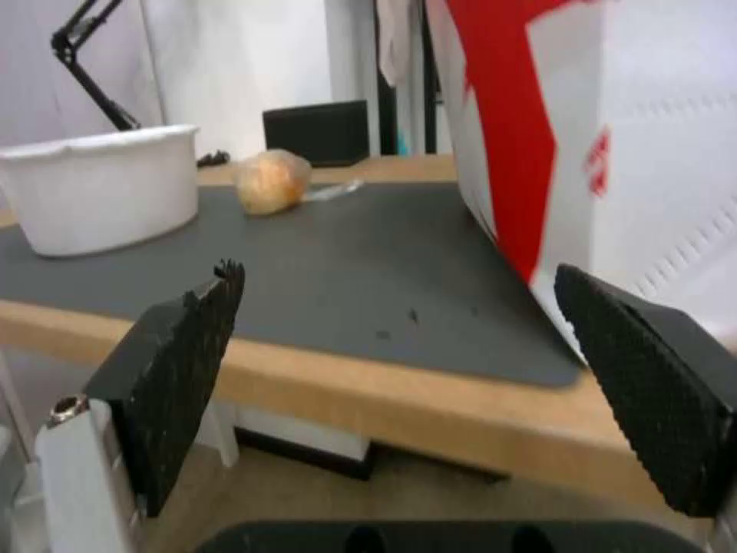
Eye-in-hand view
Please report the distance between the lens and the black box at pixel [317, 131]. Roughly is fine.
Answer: Approximately 77 cm.
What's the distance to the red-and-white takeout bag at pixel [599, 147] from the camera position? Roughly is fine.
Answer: Estimated at 17 cm.
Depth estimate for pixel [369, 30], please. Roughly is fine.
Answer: 102 cm.
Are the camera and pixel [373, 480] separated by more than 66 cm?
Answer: yes
